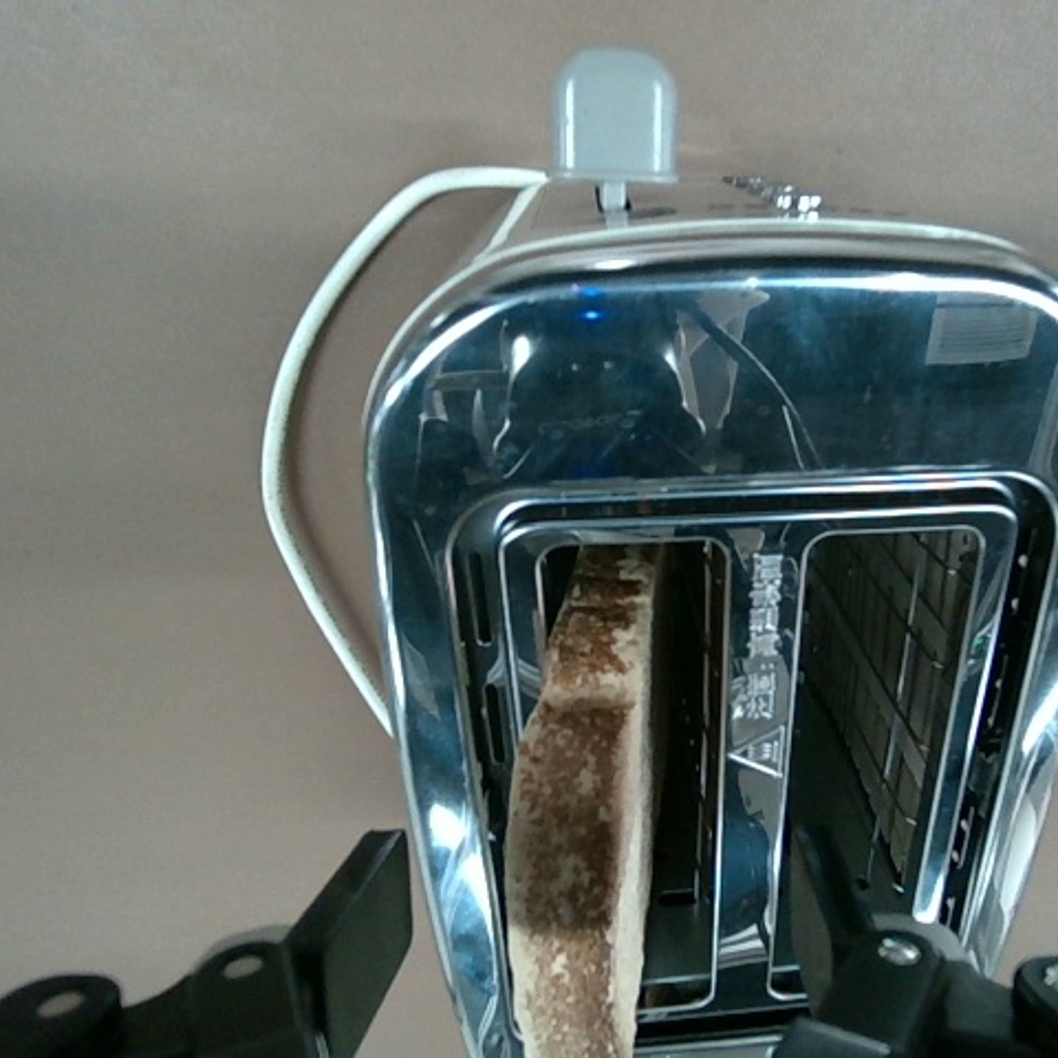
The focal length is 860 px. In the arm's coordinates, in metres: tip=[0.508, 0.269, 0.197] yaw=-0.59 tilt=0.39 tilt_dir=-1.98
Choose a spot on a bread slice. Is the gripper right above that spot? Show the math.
Bread slice: at (589, 759)
Spot straight below the gripper: (603, 861)
Offset right in the picture ≈ -0.002 m
Offset up in the picture ≈ 0.026 m
Picture right, in the arm's axes = (cos(yaw), sin(yaw)) = (cos(-0.59), sin(-0.59)) = (0.831, -0.556)
Picture up, in the arm's axes = (-sin(yaw), cos(yaw)) = (0.556, 0.831)
Move = offset right × picture right + offset up × picture up = -0.002 × (0.831, -0.556) + 0.026 × (0.556, 0.831) = (0.013, 0.023) m
Goal = tip + move = (0.508, 0.269) + (0.013, 0.023) = (0.521, 0.292) m
Length of the move = √(0.013² + 0.023²) = 0.026 m
Lined up (within 0.02 m)? 0.026 ≥ 0.02, so no
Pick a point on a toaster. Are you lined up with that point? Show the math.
Toaster: at (858, 417)
Spot straight below the gripper: (603, 861)
Offset right in the picture ≈ 0.049 m
Offset up in the picture ≈ 0.079 m
Picture right, in the arm's axes = (cos(yaw), sin(yaw)) = (cos(-0.59), sin(-0.59)) = (0.831, -0.556)
Picture up, in the arm's axes = (-sin(yaw), cos(yaw)) = (0.556, 0.831)
Move = offset right × picture right + offset up × picture up = 0.049 × (0.831, -0.556) + 0.079 × (0.556, 0.831) = (0.085, 0.038) m
Goal = tip + move = (0.508, 0.269) + (0.085, 0.038) = (0.593, 0.307) m
Length of the move = √(0.085² + 0.038²) = 0.093 m
Lined up (within 0.02 m)? 0.093 ≥ 0.02, so no
